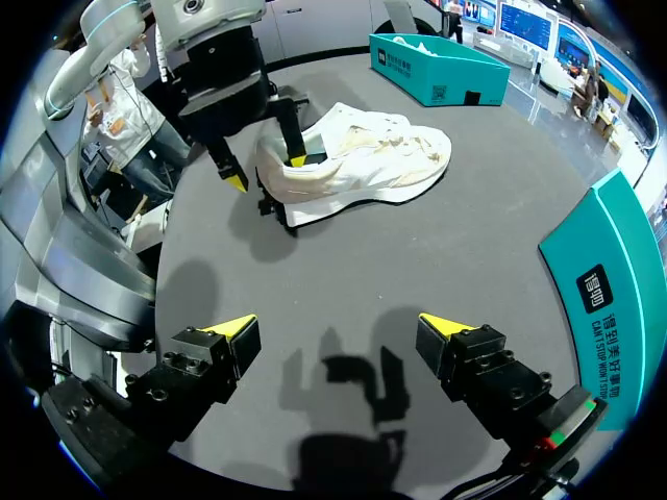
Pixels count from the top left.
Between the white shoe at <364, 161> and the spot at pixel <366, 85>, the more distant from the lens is the spot at pixel <366, 85>.
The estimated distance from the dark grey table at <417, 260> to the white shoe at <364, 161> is 0.135 metres.
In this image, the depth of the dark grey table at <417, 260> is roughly 0.258 metres.
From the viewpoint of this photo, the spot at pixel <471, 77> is 0.361 metres away.
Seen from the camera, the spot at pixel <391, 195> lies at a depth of 0.291 metres.
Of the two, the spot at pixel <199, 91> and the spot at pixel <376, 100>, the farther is the spot at pixel <376, 100>.
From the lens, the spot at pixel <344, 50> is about 1.841 metres away.
